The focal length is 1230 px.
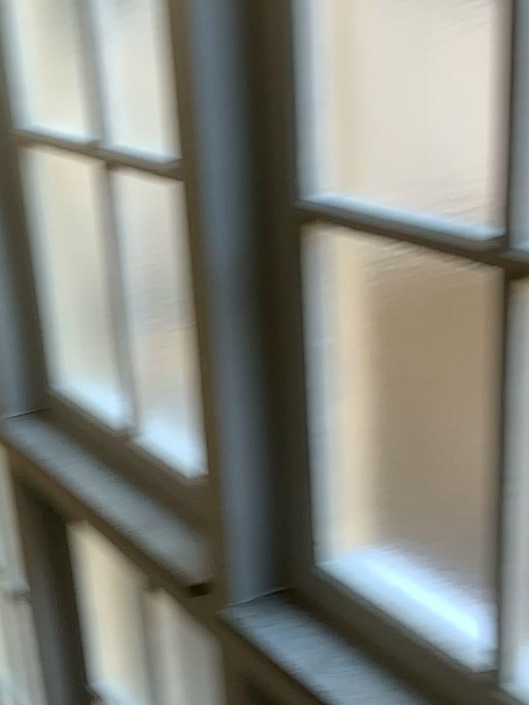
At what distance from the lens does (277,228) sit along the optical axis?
267cm

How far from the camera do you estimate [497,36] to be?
1.98 m

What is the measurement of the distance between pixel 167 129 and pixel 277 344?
0.57m

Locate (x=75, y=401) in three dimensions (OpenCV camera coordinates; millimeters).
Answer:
(-640, 164, 4125)

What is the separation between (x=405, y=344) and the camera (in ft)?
7.67

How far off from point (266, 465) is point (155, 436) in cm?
107

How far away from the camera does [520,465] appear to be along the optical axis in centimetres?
218

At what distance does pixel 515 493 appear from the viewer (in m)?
2.20

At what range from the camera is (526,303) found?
2.05 meters

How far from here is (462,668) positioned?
2444mm

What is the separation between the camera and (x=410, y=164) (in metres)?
2.36

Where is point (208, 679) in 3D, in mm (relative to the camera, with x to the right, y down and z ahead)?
(-144, 848, 3124)

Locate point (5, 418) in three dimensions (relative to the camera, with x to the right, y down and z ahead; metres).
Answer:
(-0.87, 0.22, 4.09)

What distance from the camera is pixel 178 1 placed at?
263cm
